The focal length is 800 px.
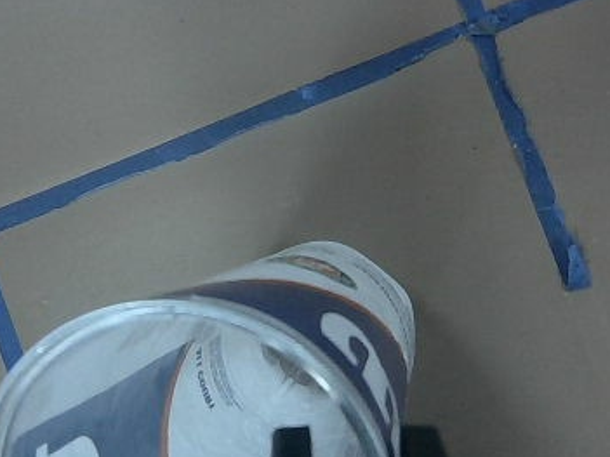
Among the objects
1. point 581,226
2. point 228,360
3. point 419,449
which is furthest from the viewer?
point 581,226

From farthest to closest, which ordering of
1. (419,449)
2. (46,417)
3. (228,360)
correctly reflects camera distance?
(228,360)
(46,417)
(419,449)

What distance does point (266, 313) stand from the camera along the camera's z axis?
0.567 feet

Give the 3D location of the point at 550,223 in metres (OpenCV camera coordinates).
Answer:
(0.103, -0.002, 0.341)

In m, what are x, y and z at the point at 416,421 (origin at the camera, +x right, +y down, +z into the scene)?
(0.048, 0.083, 0.351)

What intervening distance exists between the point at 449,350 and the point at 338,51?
137mm

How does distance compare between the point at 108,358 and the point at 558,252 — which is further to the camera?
the point at 558,252

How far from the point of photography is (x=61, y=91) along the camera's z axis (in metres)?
0.36

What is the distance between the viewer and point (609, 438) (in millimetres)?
343

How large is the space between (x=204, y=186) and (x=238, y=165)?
0.059ft

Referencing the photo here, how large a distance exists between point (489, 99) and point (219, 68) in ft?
0.39

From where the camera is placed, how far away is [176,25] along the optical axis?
13.88 inches

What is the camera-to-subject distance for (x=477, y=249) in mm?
345

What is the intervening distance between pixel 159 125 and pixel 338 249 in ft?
0.32

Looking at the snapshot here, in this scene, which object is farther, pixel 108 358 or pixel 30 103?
pixel 30 103

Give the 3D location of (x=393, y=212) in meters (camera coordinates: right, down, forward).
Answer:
(0.038, -0.007, 0.347)

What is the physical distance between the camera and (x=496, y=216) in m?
0.34

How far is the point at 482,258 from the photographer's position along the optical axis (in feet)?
1.13

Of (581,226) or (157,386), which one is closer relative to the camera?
(157,386)

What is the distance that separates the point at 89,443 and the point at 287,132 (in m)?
0.19

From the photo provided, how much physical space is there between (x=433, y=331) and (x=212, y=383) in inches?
6.41

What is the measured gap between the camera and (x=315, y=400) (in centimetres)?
19.8

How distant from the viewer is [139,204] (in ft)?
1.18
